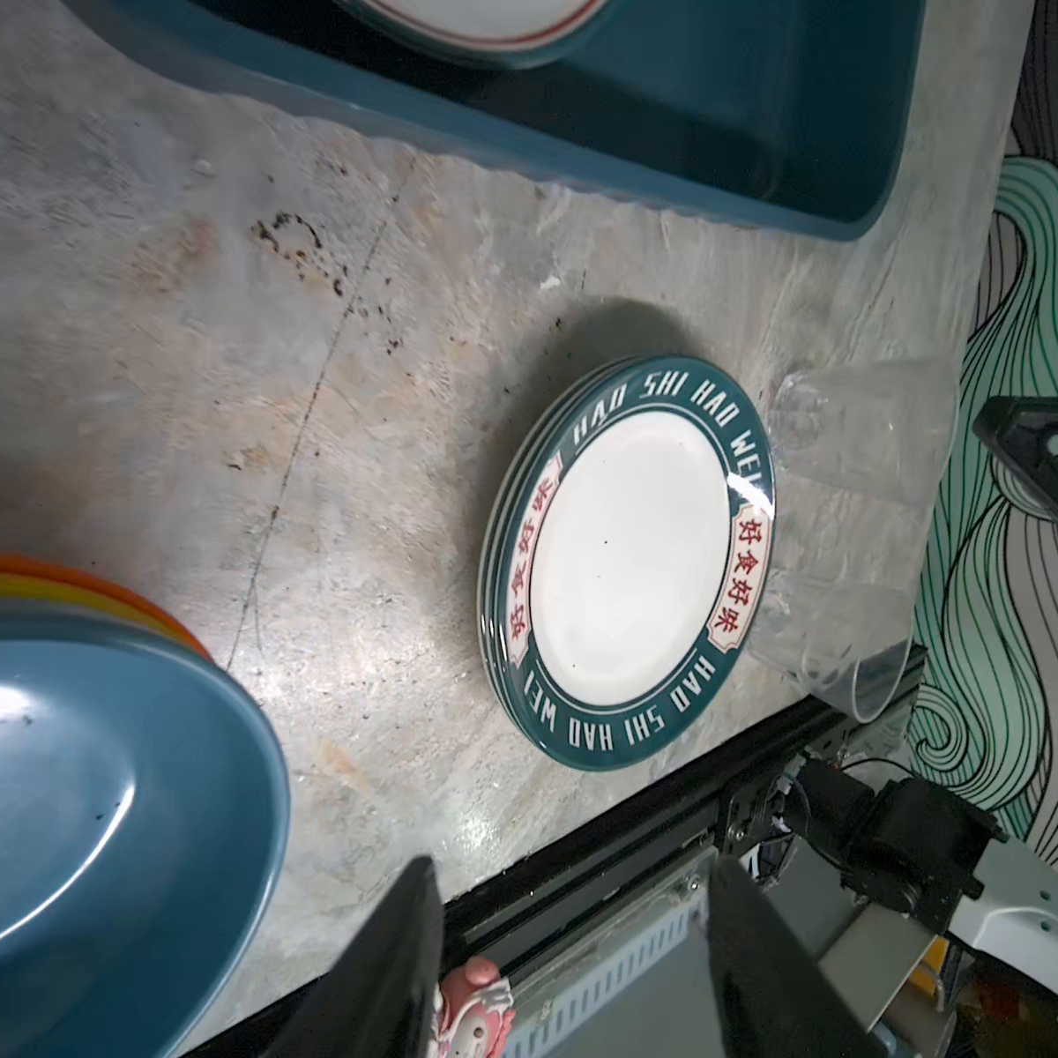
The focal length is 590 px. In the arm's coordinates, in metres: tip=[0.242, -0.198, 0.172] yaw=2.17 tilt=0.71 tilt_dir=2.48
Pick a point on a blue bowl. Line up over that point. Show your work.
Blue bowl: at (12, 780)
Spot straight below the gripper: (274, 595)
Error right in the picture ≈ -0.071 m
Error up in the picture ≈ -0.010 m
Picture right, in the arm's axes = (cos(yaw), sin(yaw)) = (cos(2.17), sin(2.17)) = (-0.564, 0.826)
Picture up, in the arm's axes = (-sin(yaw), cos(yaw)) = (-0.826, -0.564)
Move = error right * picture right + error up * picture up = -0.071 * (-0.564, 0.826) + (-0.010) * (-0.826, -0.564) = (0.048, -0.053) m
Goal = tip + move = (0.242, -0.198) + (0.048, -0.053) = (0.290, -0.251) m
Length of the move = sqrt(0.048^2 + (-0.053)^2) = 0.072 m
Already lined up (within 0.02 m)? 0.072 >= 0.02, so no
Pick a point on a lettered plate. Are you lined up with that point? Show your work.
Lettered plate: at (635, 512)
Spot straight below the gripper: (274, 595)
Error right in the picture ≈ 0.175 m
Error up in the picture ≈ 0.006 m
Picture right, in the arm's axes = (cos(yaw), sin(yaw)) = (cos(2.17), sin(2.17)) = (-0.564, 0.826)
Picture up, in the arm's axes = (-sin(yaw), cos(yaw)) = (-0.826, -0.564)
Move = error right * picture right + error up * picture up = 0.175 * (-0.564, 0.826) + 0.006 * (-0.826, -0.564) = (-0.104, 0.141) m
Goal = tip + move = (0.242, -0.198) + (-0.104, 0.141) = (0.138, -0.057) m
Length of the move = sqrt((-0.104)^2 + 0.141^2) = 0.175 m
Lined up (within 0.02 m)? 0.175 >= 0.02, so no
